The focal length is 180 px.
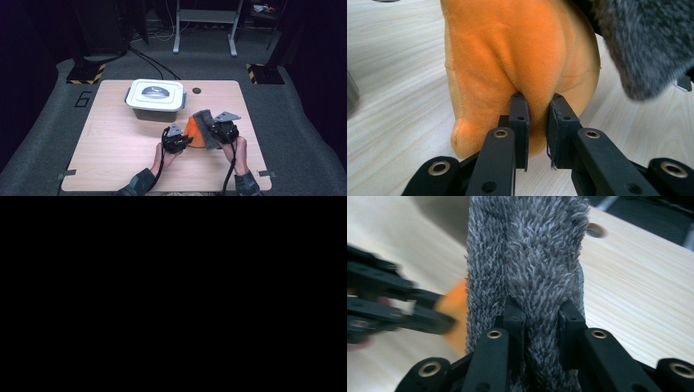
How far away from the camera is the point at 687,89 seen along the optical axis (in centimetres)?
28.1

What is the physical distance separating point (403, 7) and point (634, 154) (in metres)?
0.372

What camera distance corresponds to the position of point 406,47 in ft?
0.713

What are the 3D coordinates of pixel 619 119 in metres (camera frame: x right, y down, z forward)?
(0.117, 0.025, 0.208)

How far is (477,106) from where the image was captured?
100mm

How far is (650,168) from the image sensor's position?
57 mm

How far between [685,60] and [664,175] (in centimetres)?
9.2

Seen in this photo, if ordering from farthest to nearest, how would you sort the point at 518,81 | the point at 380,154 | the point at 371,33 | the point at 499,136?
the point at 371,33
the point at 380,154
the point at 518,81
the point at 499,136

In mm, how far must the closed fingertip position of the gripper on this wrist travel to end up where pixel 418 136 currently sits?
105

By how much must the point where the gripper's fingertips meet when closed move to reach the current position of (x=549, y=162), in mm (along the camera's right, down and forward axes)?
(16, 49, 43)

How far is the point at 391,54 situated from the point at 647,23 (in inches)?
9.71

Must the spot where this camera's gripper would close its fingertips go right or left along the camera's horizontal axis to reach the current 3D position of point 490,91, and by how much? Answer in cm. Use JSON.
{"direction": "left", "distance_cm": 2.6}

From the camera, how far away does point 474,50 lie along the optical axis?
0.296ft

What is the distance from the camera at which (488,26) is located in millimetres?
87

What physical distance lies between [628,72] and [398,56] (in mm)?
233

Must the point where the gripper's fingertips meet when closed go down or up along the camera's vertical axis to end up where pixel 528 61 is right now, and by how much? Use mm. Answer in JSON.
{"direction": "up", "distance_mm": 25}

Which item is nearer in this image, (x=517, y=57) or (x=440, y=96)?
(x=517, y=57)

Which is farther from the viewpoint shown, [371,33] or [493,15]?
[371,33]

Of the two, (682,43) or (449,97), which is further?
(449,97)

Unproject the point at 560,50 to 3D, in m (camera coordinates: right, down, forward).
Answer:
(0.022, -0.027, 0.099)

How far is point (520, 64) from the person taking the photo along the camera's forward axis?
8.9cm

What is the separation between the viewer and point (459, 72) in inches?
3.78

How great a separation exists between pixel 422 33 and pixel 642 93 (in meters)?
0.265

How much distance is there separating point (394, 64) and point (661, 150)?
0.306m

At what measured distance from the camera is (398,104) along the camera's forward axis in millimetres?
164

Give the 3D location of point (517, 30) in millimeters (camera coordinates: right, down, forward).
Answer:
(-1, -32, 84)

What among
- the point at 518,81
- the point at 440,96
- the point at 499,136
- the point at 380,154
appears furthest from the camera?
the point at 440,96
